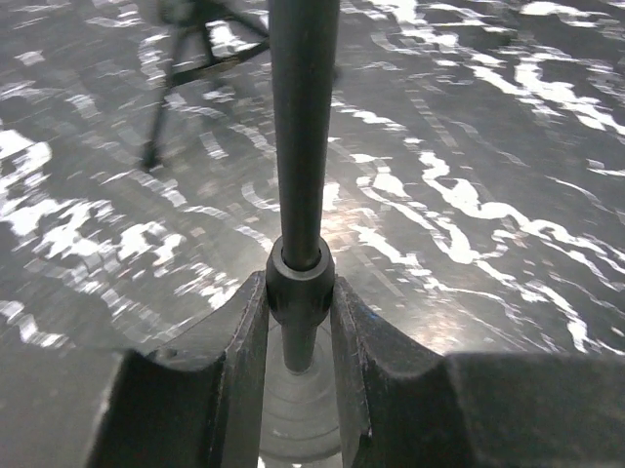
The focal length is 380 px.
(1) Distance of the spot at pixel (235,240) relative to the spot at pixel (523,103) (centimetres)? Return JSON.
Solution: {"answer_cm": 27.3}
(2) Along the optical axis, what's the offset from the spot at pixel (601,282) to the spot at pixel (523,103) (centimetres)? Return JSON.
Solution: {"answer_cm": 4.3}
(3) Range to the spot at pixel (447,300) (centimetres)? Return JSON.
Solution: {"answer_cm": 28.0}
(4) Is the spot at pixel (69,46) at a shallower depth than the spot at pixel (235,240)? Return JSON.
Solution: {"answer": false}
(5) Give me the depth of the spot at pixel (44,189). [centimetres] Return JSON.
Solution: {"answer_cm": 29.8}
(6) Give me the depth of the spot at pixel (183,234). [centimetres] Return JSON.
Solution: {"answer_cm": 29.0}
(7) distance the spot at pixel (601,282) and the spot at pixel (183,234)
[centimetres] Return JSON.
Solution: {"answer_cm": 31.9}
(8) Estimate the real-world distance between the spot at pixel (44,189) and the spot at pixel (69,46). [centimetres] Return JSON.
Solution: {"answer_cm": 13.9}
